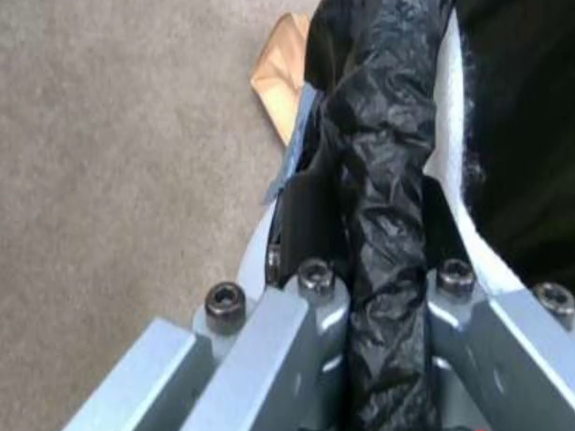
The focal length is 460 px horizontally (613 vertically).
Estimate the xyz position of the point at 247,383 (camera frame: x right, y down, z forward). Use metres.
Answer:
(-0.006, 0.019, 0.073)

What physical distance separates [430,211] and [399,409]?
3.9 cm

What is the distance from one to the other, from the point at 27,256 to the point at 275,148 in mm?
301

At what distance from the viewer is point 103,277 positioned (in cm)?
48.4

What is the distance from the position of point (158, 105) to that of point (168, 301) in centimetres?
19.1

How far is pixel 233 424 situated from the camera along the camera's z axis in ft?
0.221

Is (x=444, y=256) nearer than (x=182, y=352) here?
No

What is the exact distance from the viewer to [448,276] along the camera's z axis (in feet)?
0.306

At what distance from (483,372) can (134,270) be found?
45.7 centimetres

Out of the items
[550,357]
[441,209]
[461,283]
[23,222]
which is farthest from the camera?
[23,222]

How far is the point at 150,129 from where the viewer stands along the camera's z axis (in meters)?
0.561

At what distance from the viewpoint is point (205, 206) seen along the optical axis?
554mm

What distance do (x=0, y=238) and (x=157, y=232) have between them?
147 mm

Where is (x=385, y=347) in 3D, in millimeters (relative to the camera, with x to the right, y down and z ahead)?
(19, 19, 91)

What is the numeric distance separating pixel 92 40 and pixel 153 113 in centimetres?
10.5

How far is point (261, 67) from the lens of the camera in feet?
2.088

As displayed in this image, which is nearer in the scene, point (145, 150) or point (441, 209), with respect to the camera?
point (441, 209)

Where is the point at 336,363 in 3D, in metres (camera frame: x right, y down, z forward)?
(0.010, 0.022, 0.094)

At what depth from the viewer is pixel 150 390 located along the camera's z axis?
74mm

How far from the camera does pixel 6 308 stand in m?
0.444

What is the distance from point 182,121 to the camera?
581mm

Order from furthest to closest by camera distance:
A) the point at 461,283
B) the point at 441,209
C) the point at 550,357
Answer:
1. the point at 441,209
2. the point at 461,283
3. the point at 550,357

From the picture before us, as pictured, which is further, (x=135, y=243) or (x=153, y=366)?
(x=135, y=243)
